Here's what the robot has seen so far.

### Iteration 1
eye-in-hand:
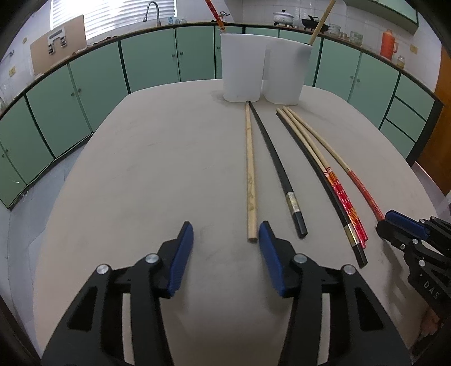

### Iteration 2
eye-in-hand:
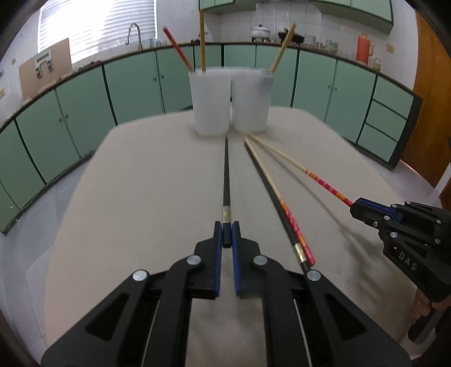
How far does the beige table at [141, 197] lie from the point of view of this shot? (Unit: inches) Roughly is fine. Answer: 8 inches
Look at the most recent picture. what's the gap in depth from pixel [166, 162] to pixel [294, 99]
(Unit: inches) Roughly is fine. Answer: 47 inches
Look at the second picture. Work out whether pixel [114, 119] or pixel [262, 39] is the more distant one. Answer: Pixel [262, 39]
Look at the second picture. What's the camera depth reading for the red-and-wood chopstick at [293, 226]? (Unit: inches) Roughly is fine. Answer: 7 inches
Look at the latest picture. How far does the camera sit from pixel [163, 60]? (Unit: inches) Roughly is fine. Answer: 47 inches
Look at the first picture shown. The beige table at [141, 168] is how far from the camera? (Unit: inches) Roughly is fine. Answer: 7 inches
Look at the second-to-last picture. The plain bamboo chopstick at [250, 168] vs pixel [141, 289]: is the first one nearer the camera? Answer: No
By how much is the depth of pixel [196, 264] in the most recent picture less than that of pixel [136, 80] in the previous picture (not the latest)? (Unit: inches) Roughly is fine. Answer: 40 inches
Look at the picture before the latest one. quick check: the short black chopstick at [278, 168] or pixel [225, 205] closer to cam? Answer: Pixel [225, 205]
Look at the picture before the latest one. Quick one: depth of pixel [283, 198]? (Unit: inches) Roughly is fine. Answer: 6 inches
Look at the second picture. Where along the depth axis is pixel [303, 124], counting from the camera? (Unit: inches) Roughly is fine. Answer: 15 inches
